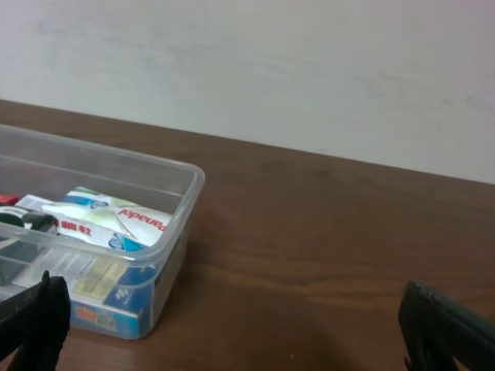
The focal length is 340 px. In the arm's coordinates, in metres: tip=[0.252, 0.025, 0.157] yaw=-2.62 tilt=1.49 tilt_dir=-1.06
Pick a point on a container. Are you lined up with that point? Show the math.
Container: pixel (11, 160)
Where the gripper would land if it went straight down: below the picture
Gap right in the picture ≈ -0.227 m
Gap up in the picture ≈ 0.247 m
Picture right, in the arm's axes = (cos(yaw), sin(yaw)) = (cos(-2.62), sin(-2.62)) = (-0.867, -0.498)
Picture up, in the arm's axes = (-sin(yaw), cos(yaw)) = (0.498, -0.867)
Move = gap right · picture right + gap up · picture up = -0.227 · (-0.867, -0.498) + 0.247 · (0.498, -0.867) = (0.320, -0.101) m
Goal = tip + move = (0.252, 0.025) + (0.320, -0.101) = (0.572, -0.076) m
Distance to move = √(0.320² + (-0.101)²) = 0.336 m
Lined up (within 0.02 m)? 0.336 ≥ 0.02, so no
